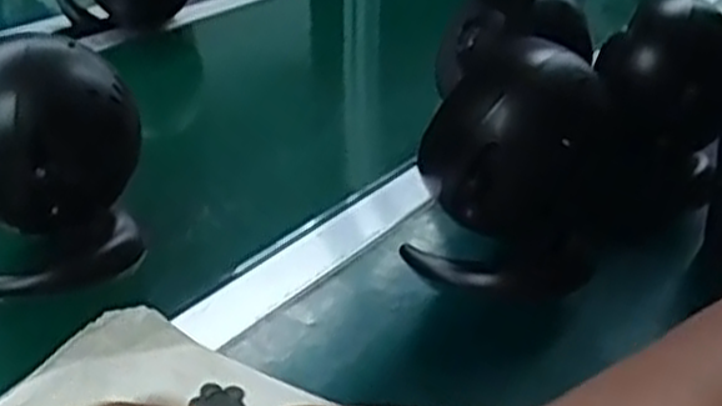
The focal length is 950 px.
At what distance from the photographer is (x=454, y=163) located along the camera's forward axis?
546 millimetres

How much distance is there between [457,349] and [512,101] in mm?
142

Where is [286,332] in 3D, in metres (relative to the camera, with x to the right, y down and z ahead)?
(-0.040, 0.070, 0.507)

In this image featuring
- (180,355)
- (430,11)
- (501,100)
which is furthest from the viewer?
(430,11)

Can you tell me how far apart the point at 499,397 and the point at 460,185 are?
0.12 meters

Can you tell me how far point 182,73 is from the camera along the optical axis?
109.4cm

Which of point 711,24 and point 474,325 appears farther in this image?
point 711,24

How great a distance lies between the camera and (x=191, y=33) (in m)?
1.07

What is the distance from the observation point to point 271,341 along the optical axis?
499 millimetres

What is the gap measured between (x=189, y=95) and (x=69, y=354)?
68.6 cm

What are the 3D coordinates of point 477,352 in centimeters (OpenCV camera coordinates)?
(6.6, 8.5, 53.9)

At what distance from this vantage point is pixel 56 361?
1.519ft

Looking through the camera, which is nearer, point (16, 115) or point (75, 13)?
point (16, 115)

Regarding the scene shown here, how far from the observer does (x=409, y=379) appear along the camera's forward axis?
50.9cm

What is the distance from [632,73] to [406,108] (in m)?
0.83

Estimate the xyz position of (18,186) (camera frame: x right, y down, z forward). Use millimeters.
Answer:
(-186, -9, 514)

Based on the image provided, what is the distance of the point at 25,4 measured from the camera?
159.9 centimetres

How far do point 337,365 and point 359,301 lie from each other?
0.191ft

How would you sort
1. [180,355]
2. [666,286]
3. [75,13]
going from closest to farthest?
[180,355] < [666,286] < [75,13]

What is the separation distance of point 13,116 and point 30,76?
0.93 inches

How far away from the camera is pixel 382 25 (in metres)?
1.40

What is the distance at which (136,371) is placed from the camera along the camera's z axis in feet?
1.53
